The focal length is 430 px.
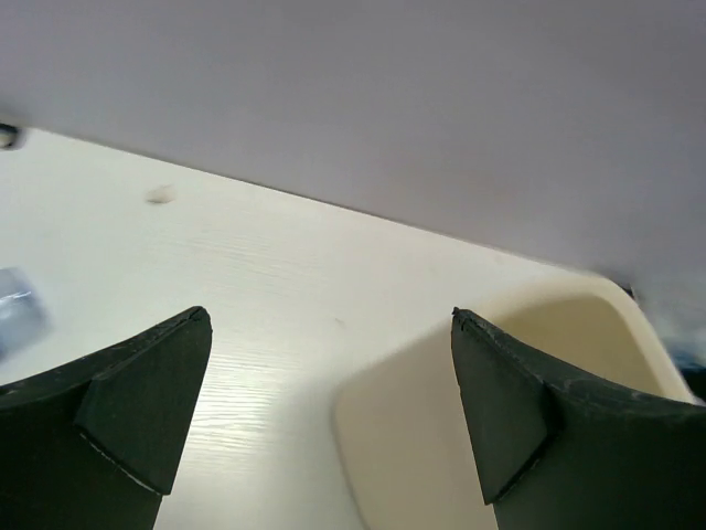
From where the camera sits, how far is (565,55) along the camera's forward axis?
1.266ft

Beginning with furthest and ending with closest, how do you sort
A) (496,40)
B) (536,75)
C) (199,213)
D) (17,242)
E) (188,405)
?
(199,213) > (17,242) > (536,75) > (496,40) > (188,405)

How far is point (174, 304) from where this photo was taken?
0.473m

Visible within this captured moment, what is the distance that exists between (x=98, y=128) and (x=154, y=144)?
2.34 inches

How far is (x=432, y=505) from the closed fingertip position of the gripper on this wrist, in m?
0.232

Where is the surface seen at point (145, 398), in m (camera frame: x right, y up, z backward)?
(-0.047, -0.031, -0.102)

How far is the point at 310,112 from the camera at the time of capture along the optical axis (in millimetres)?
453

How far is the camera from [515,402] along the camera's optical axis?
0.092m

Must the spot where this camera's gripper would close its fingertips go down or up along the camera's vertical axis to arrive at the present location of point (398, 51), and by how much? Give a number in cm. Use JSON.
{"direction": "up", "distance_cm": 21.2}

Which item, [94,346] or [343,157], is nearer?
[94,346]

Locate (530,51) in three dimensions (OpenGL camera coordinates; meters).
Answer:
(0.166, 0.194, -0.383)

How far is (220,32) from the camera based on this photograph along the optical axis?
1.227ft

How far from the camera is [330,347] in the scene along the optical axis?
0.525 meters

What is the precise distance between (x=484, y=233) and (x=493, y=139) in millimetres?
207

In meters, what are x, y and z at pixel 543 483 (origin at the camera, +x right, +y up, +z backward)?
(0.036, -0.039, -0.079)

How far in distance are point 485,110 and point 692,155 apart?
264 mm

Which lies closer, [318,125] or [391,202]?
[318,125]

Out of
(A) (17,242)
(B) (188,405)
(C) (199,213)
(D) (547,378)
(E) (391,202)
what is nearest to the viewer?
(D) (547,378)

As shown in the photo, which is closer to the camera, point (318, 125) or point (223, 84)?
point (223, 84)

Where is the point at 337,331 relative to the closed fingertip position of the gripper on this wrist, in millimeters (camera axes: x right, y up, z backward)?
(-4, -61, -387)

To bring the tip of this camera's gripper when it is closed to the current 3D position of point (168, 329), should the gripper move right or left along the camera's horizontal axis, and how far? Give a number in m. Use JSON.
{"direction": "left", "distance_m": 0.043}

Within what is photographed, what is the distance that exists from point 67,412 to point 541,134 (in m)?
0.507

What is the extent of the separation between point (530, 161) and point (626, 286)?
1.544ft

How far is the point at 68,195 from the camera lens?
0.473m

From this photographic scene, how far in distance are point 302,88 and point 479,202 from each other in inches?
11.45

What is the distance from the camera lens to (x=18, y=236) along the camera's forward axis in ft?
1.439

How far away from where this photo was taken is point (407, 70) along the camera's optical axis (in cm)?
40.4
